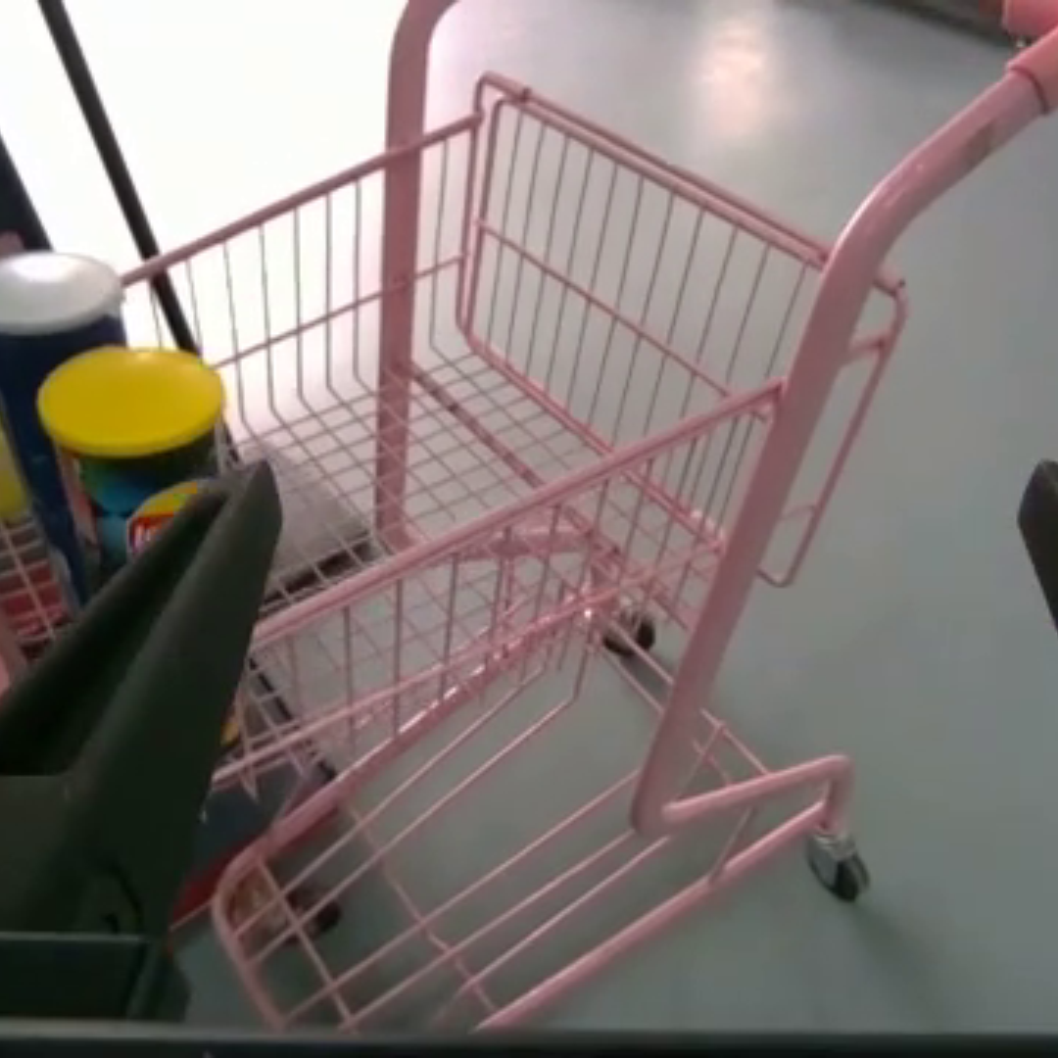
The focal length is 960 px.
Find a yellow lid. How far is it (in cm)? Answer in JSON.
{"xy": [133, 401], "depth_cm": 35.9}
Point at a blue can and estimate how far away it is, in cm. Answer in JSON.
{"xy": [39, 298], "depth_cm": 41.6}
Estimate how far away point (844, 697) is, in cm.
121.6
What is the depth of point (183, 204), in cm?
204.7
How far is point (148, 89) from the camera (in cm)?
237.1
